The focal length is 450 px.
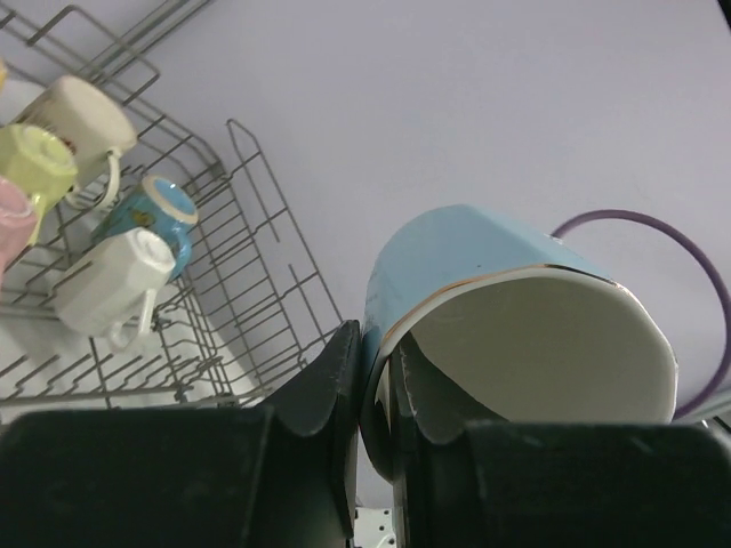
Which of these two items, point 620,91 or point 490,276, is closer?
point 490,276

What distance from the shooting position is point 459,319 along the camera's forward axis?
0.166 meters

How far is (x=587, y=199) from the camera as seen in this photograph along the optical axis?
2.349 feet

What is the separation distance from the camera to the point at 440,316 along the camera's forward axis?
16.6cm

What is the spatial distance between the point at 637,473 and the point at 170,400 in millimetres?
627

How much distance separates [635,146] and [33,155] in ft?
2.554

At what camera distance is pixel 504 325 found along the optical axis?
15.9cm

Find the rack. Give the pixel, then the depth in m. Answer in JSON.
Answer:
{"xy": [251, 228], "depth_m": 0.787}

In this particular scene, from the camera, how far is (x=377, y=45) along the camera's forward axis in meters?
0.696

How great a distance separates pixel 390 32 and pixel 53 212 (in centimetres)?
53.8

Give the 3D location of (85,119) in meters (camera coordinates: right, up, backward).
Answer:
(-0.323, 0.176, -0.498)

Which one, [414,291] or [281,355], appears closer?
[414,291]

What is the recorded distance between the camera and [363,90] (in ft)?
2.344

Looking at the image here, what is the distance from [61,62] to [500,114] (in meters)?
0.637

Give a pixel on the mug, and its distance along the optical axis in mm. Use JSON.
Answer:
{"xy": [491, 274], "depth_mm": 101}

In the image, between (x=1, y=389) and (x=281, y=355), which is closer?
(x=1, y=389)

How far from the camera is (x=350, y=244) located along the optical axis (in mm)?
777

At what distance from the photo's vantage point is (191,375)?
24.36 inches

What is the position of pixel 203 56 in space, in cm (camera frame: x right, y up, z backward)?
(-27.6, 35.9, -72.8)
